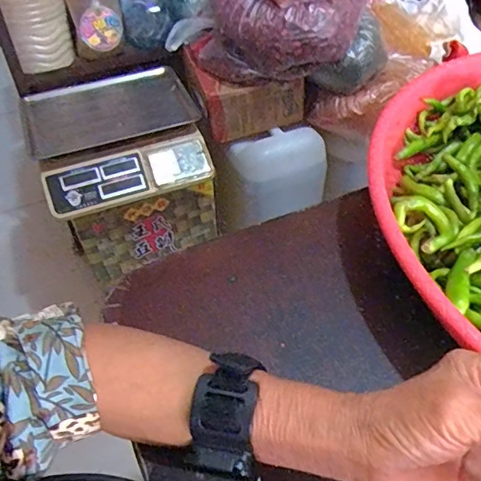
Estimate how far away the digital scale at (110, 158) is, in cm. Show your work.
Edges: (33, 157), (199, 111)
True size ≈ 36.0 cm
Size in pixels = √((199 - 33)² + (157 - 111)²) = 172 px
Focal length ≈ 490 px
Distance = focal length · true size / size in pixels = 490 · 36.0 / 172 = 102.6 cm
